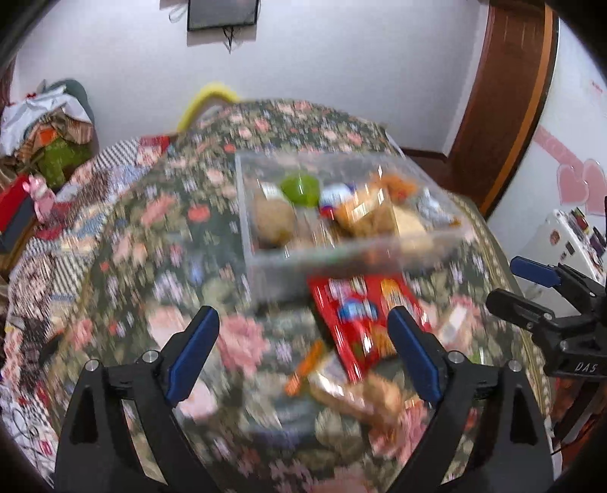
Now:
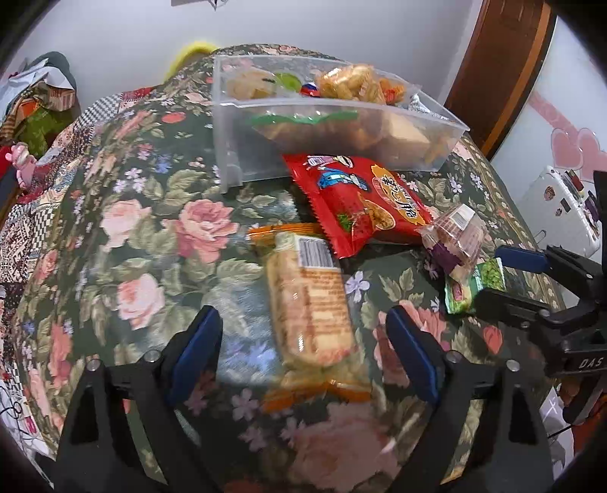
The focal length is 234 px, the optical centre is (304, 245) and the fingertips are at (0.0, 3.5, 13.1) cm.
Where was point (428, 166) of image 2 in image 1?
[432, 260]
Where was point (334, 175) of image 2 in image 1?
[351, 305]
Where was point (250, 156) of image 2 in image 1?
[277, 280]
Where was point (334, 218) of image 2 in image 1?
[350, 348]
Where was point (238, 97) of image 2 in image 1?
[265, 233]
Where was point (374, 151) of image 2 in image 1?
[384, 265]
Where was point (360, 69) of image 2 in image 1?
[374, 197]
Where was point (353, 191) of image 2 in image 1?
[365, 324]
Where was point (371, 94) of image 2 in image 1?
[384, 220]
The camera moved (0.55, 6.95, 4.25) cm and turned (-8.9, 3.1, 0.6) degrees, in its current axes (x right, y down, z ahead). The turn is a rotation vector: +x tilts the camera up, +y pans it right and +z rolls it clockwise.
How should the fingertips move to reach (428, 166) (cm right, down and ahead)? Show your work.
Match in image 1: (432, 260)
Lens distortion: too large to triangulate
Estimated depth ≈ 23.1 cm
Right of the camera ≈ 14.3 cm
Down from the camera ≈ -9.1 cm
From the fingertips = (right, down, depth) − fingertips = (14.3, -9.1, 23.1) − (0.0, 3.5, 13.1) = (14.3, -12.6, 10.0) cm
Between the fingers? no
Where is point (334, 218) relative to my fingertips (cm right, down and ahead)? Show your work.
Match in image 1: (350, 348)
Lens distortion: too large to triangulate
Estimated depth ≈ 13.6 cm
Right of the camera = (x − centre x) × depth ÷ focal length = (334 − 304) × 13.6 ÷ 234 = 1.7 cm
Down from the camera = (y − centre y) × depth ÷ focal length = (218 − 245) × 13.6 ÷ 234 = -1.6 cm
From the fingertips = (right, down, depth) − fingertips = (1.7, -1.6, 13.6) − (0.0, 3.5, 13.1) = (1.7, -5.1, 0.5) cm
Between the fingers? no
